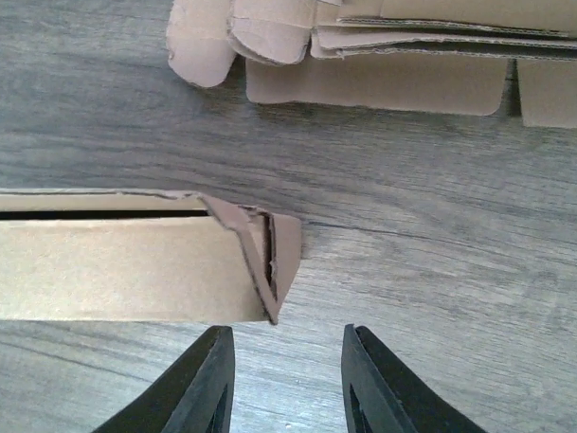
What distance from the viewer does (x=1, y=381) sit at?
262 mm

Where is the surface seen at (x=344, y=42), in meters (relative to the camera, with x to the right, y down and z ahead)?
(0.032, -0.101, 0.213)

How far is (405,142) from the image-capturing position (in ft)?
0.797

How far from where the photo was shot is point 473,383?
8.61 inches

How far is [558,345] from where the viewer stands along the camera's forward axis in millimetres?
215

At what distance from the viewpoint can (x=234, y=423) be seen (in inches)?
9.27

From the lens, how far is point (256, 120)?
260 mm

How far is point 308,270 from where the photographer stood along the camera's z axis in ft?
0.786

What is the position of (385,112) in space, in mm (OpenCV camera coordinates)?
(65, -70, 247)

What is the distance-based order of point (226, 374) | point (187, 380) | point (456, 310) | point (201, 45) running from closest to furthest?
point (187, 380) → point (226, 374) → point (456, 310) → point (201, 45)

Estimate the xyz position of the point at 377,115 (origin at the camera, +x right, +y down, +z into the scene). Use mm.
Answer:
(60, -68, 248)

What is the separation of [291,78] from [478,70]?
118 millimetres

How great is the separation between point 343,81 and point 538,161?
13.1cm

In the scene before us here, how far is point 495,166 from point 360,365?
203 millimetres

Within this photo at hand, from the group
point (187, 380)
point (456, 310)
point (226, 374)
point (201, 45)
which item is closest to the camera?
point (187, 380)

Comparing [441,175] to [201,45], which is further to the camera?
[201,45]

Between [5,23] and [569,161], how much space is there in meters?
0.437

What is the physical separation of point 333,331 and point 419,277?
0.063m

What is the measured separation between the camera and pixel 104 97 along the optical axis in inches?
11.02

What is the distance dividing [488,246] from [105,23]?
0.325 m

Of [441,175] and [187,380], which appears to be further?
[441,175]

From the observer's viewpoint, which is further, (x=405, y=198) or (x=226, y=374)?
(x=405, y=198)

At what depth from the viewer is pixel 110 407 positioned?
24.8cm
